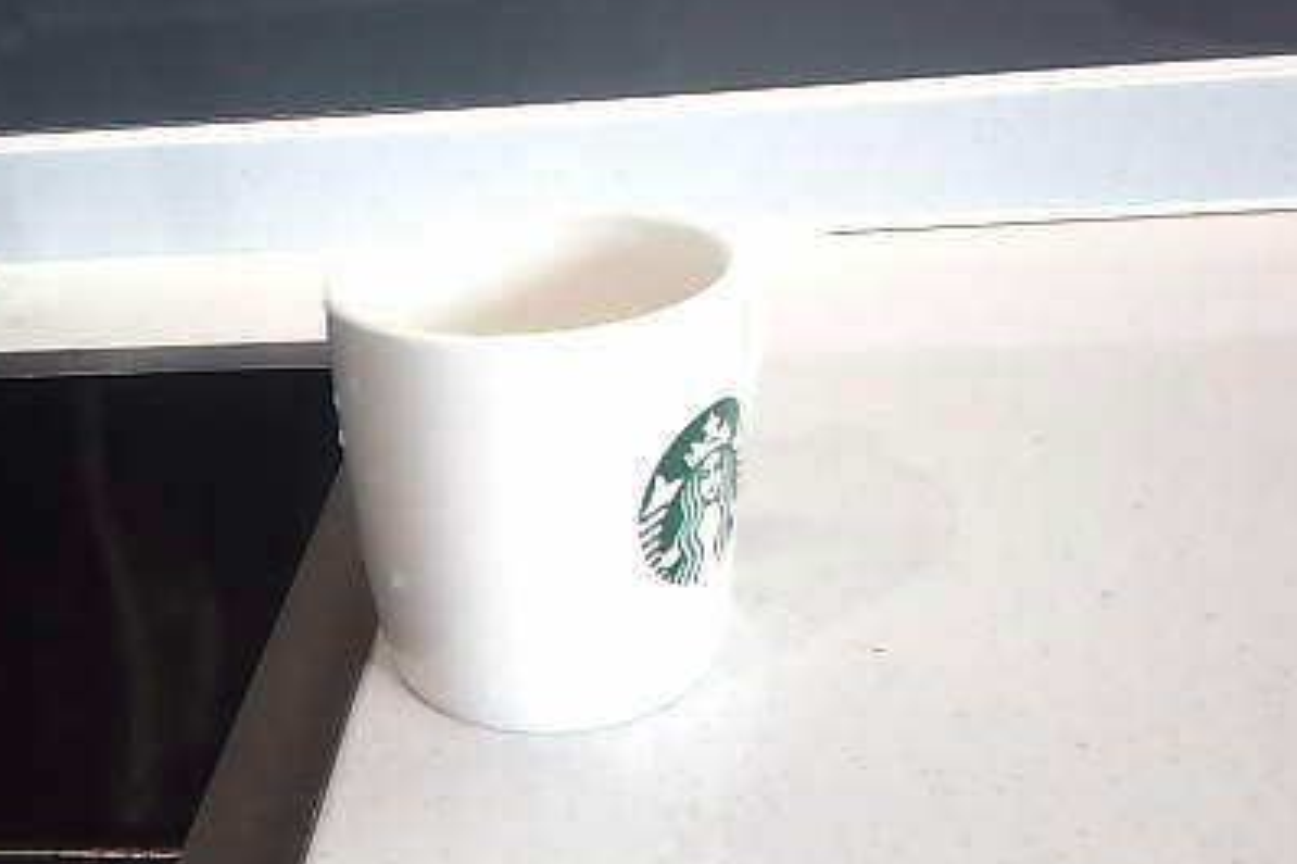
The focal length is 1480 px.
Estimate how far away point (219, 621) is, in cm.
53.1
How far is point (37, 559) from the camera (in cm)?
53.2
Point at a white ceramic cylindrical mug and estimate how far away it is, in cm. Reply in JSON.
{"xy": [542, 383], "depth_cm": 26.8}
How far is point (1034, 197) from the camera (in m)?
0.56
